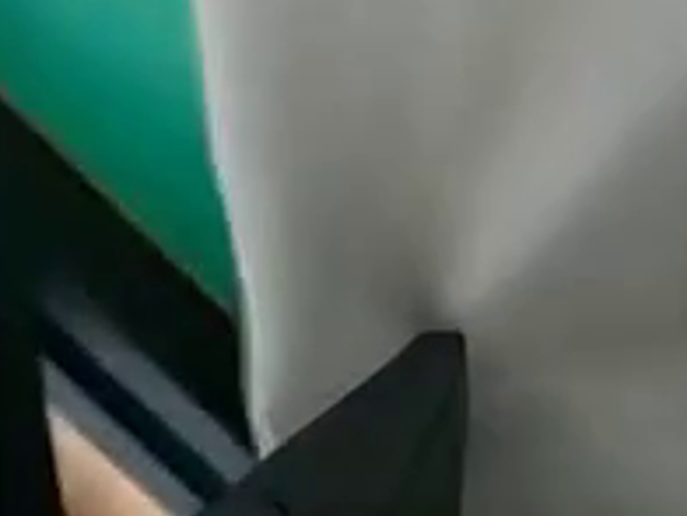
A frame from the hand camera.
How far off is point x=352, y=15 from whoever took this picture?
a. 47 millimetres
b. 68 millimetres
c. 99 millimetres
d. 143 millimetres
d

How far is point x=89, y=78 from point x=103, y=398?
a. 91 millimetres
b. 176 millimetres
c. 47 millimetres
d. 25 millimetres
c

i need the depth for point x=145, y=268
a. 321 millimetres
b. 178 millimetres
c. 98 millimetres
b

